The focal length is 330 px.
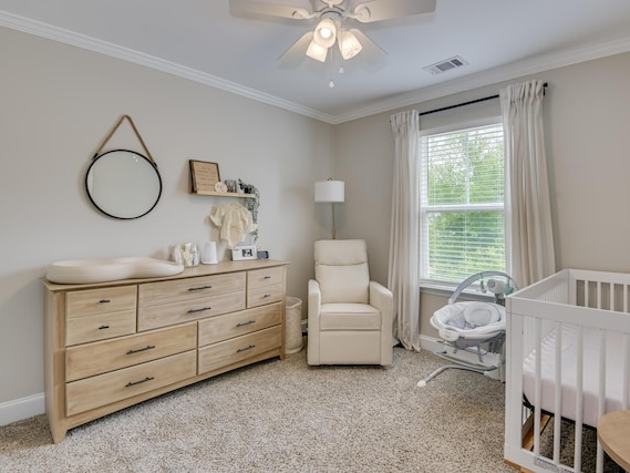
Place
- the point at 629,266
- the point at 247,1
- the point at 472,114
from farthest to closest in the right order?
the point at 472,114
the point at 629,266
the point at 247,1

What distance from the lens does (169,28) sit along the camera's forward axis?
2202 mm

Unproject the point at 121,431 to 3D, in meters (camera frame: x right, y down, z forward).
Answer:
(-1.15, 1.15, 1.99)

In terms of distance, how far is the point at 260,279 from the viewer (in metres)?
2.84

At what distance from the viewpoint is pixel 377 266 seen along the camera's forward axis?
373 centimetres

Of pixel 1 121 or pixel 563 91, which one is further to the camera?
pixel 563 91

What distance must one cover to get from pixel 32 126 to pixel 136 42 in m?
0.89

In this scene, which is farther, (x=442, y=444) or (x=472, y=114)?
(x=472, y=114)

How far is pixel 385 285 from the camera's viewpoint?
360 cm

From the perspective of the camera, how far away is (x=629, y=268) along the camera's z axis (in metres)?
2.30

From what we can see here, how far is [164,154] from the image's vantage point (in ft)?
8.94

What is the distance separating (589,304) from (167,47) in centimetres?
361

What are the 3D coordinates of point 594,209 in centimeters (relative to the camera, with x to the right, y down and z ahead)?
(204, -19, 243)

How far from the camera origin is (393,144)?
11.6 ft

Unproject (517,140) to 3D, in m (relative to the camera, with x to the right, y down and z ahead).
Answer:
(1.61, -0.76, 2.64)

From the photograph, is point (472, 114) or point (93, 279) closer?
point (93, 279)

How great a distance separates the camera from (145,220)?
2.63m

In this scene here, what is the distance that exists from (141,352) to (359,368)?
169 centimetres

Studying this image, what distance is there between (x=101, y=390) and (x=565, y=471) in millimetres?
2479

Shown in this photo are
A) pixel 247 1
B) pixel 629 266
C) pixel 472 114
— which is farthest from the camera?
pixel 472 114

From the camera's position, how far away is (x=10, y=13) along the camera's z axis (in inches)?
79.9

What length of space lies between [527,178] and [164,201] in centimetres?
289

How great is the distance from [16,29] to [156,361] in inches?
89.6
